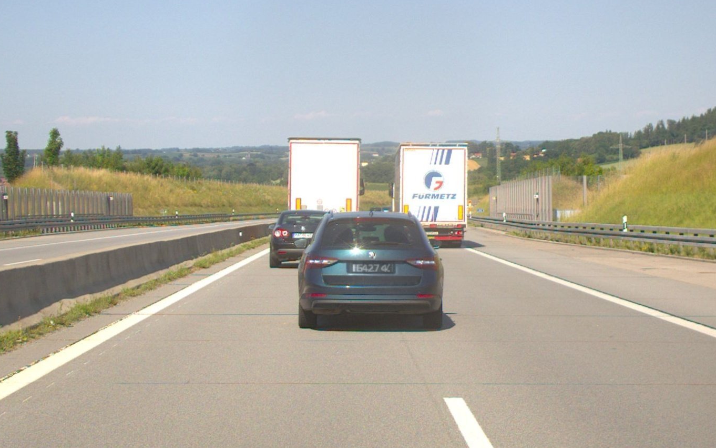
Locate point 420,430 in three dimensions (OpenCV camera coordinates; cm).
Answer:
(43, 140, 1231)

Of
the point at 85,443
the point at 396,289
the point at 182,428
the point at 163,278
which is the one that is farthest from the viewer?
the point at 163,278

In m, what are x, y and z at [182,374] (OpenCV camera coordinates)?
(-1.59, 1.35, 16.29)

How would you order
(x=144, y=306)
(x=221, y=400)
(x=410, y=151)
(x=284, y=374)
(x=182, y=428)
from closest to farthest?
1. (x=182, y=428)
2. (x=221, y=400)
3. (x=284, y=374)
4. (x=144, y=306)
5. (x=410, y=151)

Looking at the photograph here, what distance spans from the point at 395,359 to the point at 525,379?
2187 mm

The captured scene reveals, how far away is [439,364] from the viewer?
57.6 feet

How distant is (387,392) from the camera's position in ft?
48.7

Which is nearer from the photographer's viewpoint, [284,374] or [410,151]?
[284,374]

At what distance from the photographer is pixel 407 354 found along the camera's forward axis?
1861 centimetres

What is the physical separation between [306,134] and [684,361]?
1821 inches

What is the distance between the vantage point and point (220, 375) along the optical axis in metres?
16.2

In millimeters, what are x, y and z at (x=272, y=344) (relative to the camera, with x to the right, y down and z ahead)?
(-943, 1313, 19853)

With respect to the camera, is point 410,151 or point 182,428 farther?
point 410,151

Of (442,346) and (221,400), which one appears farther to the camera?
(442,346)

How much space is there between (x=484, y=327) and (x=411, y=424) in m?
10.4

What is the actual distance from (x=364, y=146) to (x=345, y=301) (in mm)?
43697

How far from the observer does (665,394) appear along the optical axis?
584 inches

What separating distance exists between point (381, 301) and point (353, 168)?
43768mm

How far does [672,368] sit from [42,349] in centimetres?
662

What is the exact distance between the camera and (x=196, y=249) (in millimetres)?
43594

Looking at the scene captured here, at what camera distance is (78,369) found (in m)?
16.7

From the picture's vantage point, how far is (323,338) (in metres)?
20.8

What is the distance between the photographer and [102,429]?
1227 centimetres
